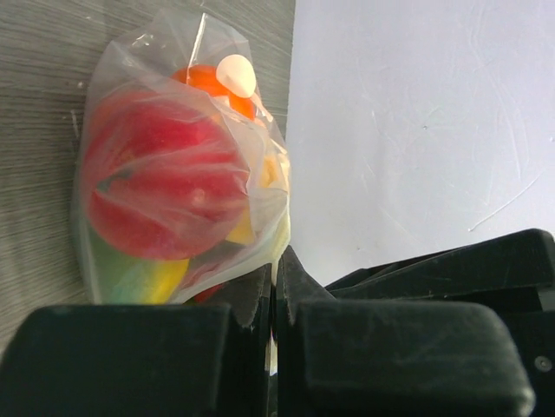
In this image, the depth of point (x=58, y=283) is roughly 8.6 inches.
Looking through the camera, point (x=338, y=241) is about 24.9 inches away.
Depth-wise, of point (x=275, y=56) and point (x=362, y=89), the nearer is point (x=275, y=56).
Comparing how far point (x=302, y=29) and point (x=478, y=247) are from the camera, the nearer is point (x=478, y=247).
From where the picture was taken, point (x=400, y=140) is about 21.8 inches away.
Taking depth into account, point (x=58, y=283) and point (x=302, y=29) are 20.4 inches apart.
